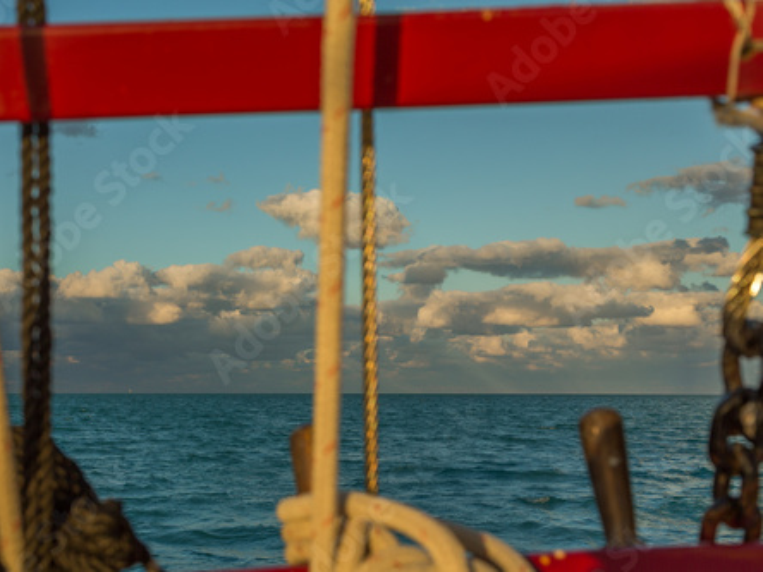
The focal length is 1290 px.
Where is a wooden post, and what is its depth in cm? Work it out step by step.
Pixel: (609, 474)
Edge pixels: (597, 409), (622, 547)
Span in the image = sqrt((622 - 597)^2 + (547 - 409)^2) = 140 px
Actual span ≈ 17.0 cm
Distance = focal length * actual span / span in the image = 1290 * 17.0 / 140 = 156.6 cm
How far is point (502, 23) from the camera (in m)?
1.488
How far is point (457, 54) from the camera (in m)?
1.489
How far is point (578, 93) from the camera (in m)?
1.498
